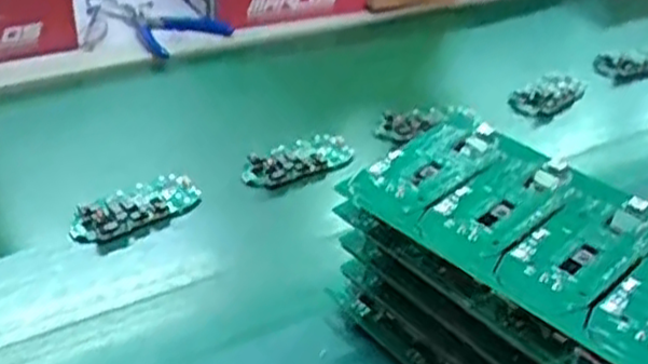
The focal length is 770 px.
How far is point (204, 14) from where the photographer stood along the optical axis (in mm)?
825

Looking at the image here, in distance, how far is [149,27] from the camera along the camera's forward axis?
31.21 inches

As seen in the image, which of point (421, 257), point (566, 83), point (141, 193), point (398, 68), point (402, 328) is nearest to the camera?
point (421, 257)

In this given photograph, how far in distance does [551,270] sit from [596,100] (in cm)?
45.5

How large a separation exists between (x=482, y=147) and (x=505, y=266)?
10.0 centimetres

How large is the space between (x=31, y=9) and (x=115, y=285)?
1.215 ft

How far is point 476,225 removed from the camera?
0.393 metres

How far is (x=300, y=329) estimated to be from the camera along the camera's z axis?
0.461 meters

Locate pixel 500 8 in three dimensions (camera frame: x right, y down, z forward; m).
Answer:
(0.174, -0.171, 0.765)

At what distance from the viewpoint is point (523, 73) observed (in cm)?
81.8

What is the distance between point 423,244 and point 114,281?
0.221m

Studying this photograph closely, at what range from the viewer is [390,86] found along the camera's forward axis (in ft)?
2.945

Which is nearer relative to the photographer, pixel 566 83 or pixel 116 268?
pixel 116 268

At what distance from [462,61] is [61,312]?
601 mm

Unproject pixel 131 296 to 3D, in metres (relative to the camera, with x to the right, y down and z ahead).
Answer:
(-0.123, 0.073, 0.487)

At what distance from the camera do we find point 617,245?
389 mm

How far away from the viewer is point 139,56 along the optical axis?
743mm

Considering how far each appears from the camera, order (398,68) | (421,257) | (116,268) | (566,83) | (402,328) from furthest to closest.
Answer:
(398,68) → (566,83) → (116,268) → (402,328) → (421,257)

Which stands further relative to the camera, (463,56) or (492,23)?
(463,56)

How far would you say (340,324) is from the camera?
46.3cm

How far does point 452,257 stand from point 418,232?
0.97 inches

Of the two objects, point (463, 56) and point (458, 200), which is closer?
point (458, 200)

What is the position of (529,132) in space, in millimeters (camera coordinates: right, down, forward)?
(196, -47, 739)
